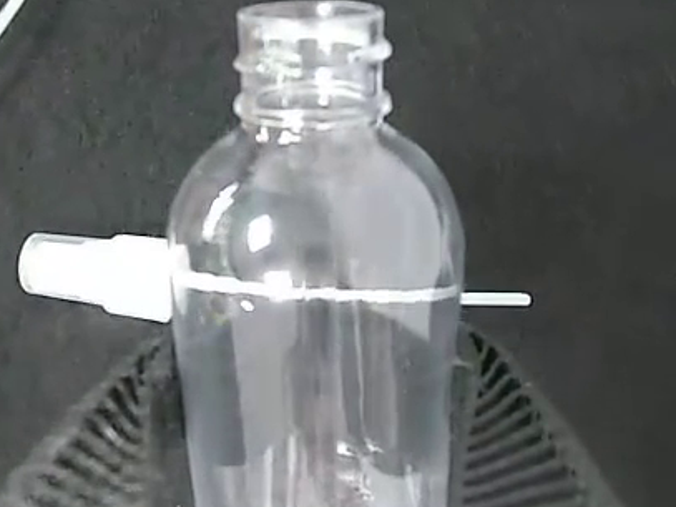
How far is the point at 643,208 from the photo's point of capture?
0.217 metres

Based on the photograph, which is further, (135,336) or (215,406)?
(135,336)

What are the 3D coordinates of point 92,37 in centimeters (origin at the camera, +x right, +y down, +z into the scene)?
(-7.4, -6.5, 22.8)

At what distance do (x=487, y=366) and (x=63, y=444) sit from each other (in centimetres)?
7.4

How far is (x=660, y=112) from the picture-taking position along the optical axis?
221 millimetres

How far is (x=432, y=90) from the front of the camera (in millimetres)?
223

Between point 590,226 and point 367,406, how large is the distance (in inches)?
4.47

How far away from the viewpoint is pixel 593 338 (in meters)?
0.212

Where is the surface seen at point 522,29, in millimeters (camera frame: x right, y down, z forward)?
(55, -66, 225)

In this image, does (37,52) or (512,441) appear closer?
(512,441)

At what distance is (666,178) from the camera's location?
21.8 centimetres

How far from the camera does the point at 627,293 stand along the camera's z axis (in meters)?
0.214

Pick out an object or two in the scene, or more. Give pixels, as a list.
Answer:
- held bottle [311,333]

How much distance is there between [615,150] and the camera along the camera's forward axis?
220 millimetres

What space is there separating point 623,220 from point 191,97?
0.428ft

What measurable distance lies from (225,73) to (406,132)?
0.057 metres

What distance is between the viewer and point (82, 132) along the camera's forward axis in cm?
22.4
